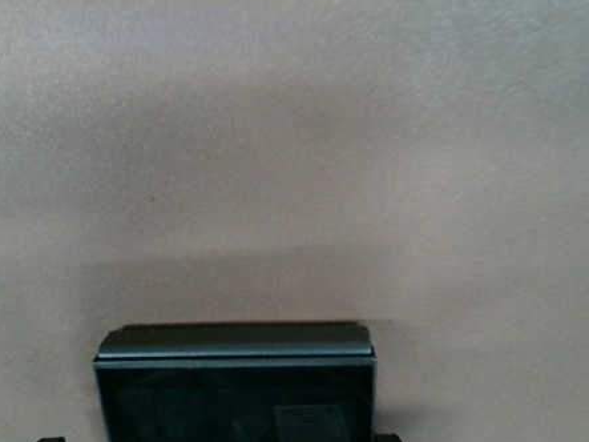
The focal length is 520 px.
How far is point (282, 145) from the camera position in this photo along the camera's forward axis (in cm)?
12.6

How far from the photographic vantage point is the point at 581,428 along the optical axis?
0.480 ft

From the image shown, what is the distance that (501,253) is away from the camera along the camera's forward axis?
0.436ft

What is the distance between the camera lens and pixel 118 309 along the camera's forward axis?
0.450 ft

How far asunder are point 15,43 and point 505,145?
0.388 feet

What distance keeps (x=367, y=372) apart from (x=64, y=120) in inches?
3.79

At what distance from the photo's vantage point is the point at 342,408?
127mm

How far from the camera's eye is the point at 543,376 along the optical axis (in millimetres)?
142

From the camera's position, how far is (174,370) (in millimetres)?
125

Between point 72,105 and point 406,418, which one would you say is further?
point 406,418

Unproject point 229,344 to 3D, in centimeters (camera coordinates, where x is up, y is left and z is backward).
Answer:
(-3.2, 1.7, -12.9)

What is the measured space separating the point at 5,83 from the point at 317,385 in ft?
0.348

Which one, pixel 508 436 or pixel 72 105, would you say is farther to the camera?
pixel 508 436

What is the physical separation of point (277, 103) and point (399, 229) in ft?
0.142

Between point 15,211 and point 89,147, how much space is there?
0.028 meters

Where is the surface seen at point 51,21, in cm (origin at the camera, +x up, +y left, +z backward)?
(4.6, 5.7, -11.8)

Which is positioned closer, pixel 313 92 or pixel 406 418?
pixel 313 92

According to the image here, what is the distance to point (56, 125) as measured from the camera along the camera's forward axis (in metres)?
0.124

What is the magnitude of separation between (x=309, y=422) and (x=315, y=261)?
0.135 feet

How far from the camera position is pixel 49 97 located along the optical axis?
12.3 cm

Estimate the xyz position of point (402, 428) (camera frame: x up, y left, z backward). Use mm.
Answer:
(-60, -31, -147)
